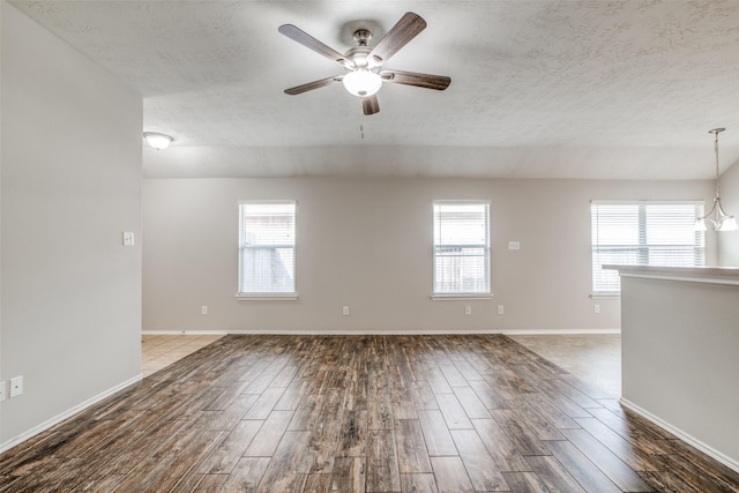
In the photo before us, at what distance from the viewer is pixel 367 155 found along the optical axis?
4898 mm

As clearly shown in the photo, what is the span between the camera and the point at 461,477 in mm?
1776

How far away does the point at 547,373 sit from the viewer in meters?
3.41

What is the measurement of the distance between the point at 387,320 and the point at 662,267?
353 cm

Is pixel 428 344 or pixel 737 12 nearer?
pixel 737 12

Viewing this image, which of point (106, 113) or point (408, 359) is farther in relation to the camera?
point (408, 359)

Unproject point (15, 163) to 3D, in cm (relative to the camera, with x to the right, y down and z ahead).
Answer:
(-220, -52, 213)

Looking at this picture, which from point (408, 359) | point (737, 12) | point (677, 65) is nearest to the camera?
point (737, 12)

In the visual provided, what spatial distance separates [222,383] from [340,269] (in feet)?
8.10

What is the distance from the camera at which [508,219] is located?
5.32 meters

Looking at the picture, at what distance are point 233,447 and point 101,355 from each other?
158cm

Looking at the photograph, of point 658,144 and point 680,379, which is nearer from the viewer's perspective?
point 680,379

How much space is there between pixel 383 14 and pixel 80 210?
2.60m

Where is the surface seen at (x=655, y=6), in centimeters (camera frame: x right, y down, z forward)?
(172, -145, 206)

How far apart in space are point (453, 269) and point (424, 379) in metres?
2.39

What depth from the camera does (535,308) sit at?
530 centimetres

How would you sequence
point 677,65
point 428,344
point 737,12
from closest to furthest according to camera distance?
point 737,12 → point 677,65 → point 428,344

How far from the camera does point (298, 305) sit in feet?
17.2

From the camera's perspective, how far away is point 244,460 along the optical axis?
194 cm

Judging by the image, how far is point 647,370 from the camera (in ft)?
8.11

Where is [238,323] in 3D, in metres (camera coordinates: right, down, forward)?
(-2.01, 1.19, 5.24)

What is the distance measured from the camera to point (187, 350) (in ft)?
14.2

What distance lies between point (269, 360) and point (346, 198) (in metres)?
2.61
